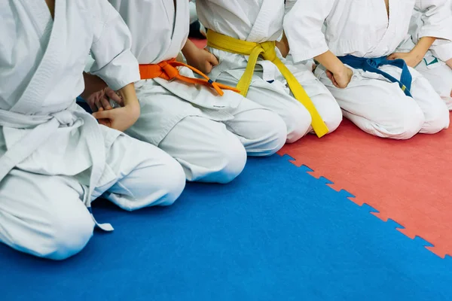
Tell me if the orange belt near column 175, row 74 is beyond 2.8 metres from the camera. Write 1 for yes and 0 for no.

0

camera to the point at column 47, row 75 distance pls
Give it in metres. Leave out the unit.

1.78

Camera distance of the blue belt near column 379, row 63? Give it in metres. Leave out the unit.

2.72

